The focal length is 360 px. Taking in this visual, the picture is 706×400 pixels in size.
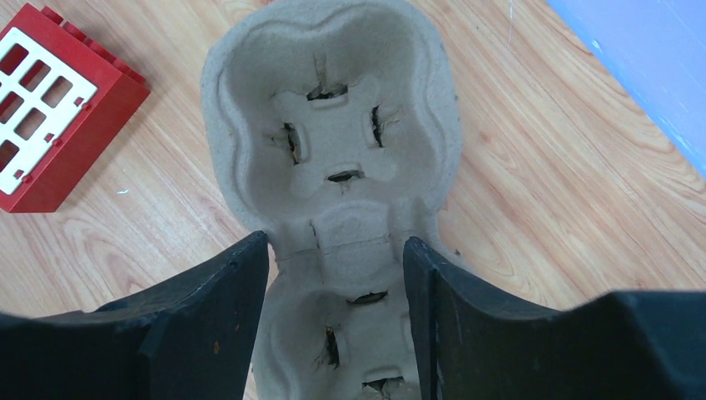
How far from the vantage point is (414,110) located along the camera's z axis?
0.507ft

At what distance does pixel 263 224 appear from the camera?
0.492 ft

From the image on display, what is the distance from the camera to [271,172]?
0.553ft

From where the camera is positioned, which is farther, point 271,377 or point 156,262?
point 156,262

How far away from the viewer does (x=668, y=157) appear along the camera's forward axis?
24.5cm

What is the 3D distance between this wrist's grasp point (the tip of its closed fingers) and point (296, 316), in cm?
4.1

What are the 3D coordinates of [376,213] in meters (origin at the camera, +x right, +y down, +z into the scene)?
(0.012, 0.007, 0.152)

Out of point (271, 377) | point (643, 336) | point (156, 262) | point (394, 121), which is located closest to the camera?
point (643, 336)

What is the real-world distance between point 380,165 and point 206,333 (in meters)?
0.119

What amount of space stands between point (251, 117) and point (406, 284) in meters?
0.097

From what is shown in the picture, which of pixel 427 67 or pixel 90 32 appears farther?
pixel 90 32

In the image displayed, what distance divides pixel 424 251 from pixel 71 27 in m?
0.228

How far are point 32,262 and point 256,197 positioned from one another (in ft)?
0.563

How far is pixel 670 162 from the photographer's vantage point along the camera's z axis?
0.245 meters

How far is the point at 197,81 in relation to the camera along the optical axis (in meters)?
0.227

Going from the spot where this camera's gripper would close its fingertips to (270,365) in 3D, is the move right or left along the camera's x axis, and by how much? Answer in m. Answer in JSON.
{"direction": "left", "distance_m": 0.027}

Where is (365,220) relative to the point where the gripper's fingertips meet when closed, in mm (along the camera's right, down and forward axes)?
(13, -9, 3)

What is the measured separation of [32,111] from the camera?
0.190 m

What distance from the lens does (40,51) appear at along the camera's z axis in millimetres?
190

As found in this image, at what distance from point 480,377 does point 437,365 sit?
2.7cm

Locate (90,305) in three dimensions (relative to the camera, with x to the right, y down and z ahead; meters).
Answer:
(-0.160, 0.066, 0.218)

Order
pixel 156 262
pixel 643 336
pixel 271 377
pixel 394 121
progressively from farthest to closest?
pixel 156 262
pixel 394 121
pixel 271 377
pixel 643 336

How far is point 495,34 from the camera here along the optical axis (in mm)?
240

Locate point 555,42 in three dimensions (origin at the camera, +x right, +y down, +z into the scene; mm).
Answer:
(141, -107, 243)

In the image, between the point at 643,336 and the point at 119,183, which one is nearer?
the point at 643,336

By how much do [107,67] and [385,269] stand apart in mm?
184

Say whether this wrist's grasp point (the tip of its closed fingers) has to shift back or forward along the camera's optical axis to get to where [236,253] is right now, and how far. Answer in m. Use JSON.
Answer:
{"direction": "back", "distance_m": 0.034}
